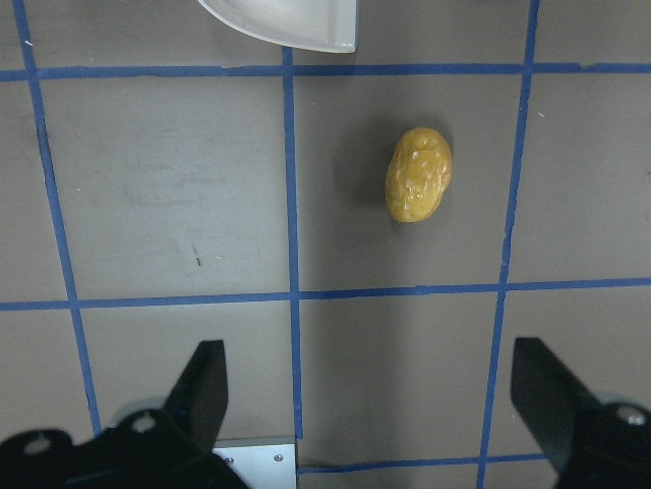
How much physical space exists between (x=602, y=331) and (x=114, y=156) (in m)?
0.57

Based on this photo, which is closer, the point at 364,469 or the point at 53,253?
the point at 53,253

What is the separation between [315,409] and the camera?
543 mm

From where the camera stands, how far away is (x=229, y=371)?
0.53 metres

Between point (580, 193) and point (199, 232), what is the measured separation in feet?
1.34

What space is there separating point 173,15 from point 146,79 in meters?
0.06

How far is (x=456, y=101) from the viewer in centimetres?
47.8

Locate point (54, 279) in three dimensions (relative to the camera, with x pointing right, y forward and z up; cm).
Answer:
(-28.5, 48.6, -3.7)

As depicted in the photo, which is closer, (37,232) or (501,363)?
(37,232)

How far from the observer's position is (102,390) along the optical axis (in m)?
0.52

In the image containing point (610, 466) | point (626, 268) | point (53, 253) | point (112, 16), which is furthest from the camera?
point (626, 268)

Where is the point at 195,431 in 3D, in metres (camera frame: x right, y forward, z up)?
(-0.030, 0.107, -0.043)

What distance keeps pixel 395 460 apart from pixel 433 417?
2.86 inches

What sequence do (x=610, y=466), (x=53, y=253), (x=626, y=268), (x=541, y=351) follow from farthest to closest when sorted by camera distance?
(x=626, y=268) → (x=53, y=253) → (x=541, y=351) → (x=610, y=466)

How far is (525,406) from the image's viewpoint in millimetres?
134

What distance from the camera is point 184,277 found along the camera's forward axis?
0.50 meters

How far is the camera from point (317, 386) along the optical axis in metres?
0.54

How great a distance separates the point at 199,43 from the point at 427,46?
0.721ft

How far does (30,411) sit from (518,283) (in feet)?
1.84

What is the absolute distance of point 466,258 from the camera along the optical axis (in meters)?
0.52

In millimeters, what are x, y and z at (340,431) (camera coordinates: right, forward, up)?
(12, 552, -220)

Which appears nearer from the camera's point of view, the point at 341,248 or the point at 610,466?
the point at 610,466

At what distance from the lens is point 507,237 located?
513mm
